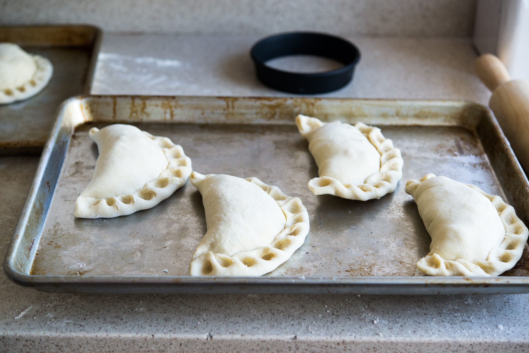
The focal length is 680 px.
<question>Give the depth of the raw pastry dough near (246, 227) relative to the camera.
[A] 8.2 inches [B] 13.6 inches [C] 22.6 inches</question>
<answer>C</answer>
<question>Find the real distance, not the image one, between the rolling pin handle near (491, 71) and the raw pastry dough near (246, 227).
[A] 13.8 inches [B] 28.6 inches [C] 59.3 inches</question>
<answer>A</answer>
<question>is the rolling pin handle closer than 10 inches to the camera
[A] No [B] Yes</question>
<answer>A</answer>
